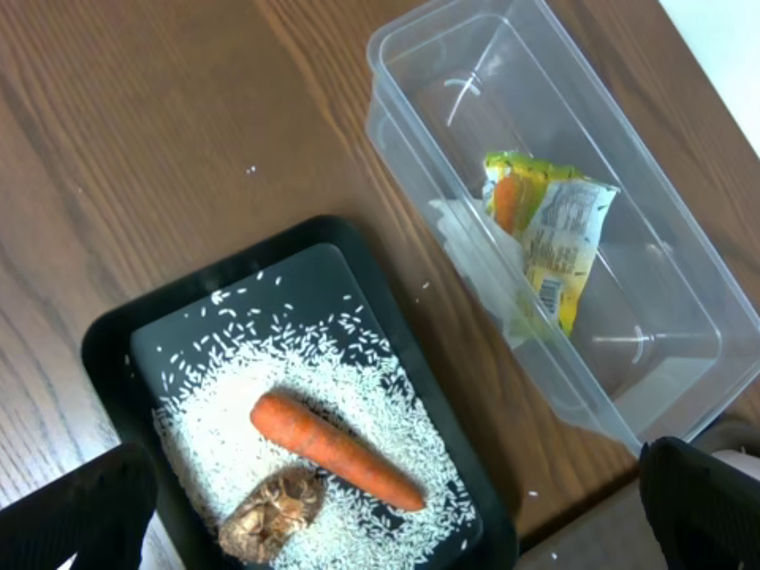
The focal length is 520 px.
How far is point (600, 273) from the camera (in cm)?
43.0
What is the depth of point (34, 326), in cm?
33.7
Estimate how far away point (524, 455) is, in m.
0.40
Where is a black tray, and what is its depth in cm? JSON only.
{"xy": [130, 388], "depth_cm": 33.7}
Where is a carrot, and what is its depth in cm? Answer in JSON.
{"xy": [285, 420], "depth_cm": 33.2}
